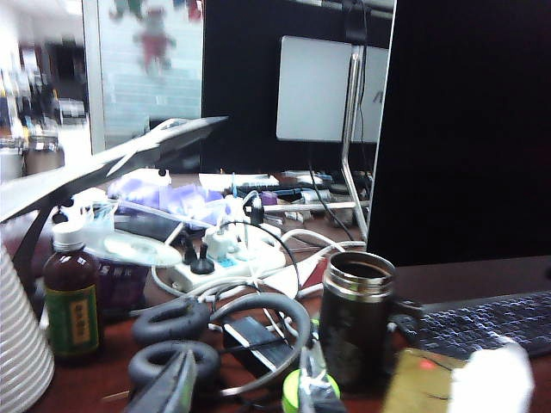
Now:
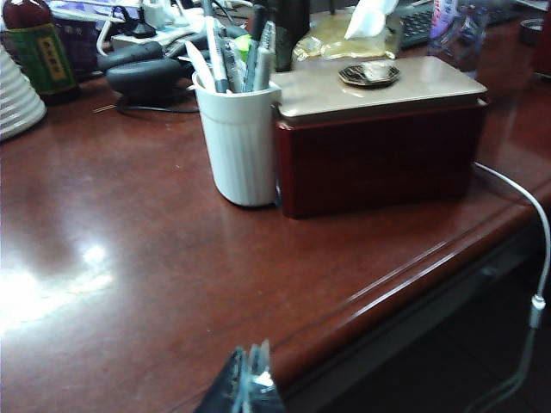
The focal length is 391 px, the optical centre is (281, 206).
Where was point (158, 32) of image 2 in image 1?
[217, 265]
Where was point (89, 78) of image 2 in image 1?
[123, 319]
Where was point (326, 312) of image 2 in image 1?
out of view
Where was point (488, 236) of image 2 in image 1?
out of view
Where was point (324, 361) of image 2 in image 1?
out of view
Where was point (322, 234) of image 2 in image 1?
out of view
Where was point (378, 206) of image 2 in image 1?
out of view
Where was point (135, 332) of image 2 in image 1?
out of view
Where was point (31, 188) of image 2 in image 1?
out of view
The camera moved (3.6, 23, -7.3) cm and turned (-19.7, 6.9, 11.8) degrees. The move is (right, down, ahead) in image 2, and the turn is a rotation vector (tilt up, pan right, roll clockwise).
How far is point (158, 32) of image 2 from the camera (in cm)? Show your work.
Match in image 1: (217, 265)
Lens distortion: small
Corrected for the turn = (217, 265) rotated by (19.7, -6.9, -11.8) degrees = (167, 147)
Parallax in y = 147 - 32 = 115 px
Pixels from centre = 147 - 206 = -59 px
Depth = (focal length · move down - pixels from centre · move ahead) / parallax = (391 · 23 - (-59) · (-7.3)) / 115 = (8993 - 430.7) / 115 = 8562.3 / 115 = 74.5 cm
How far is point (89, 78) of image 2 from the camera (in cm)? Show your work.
Match in image 1: (123, 319)
Lens distortion: small
Corrected for the turn = (123, 319) rotated by (19.7, -6.9, -11.8) degrees = (89, 219)
Parallax in y = 219 - 78 = 141 px
Pixels from centre = 219 - 206 = 13 px
Depth = (focal length · move down - pixels from centre · move ahead) / parallax = (391 · 23 - 13 · (-7.3)) / 141 = (8993 - (-94.9)) / 141 = 9087.9 / 141 = 64.5 cm
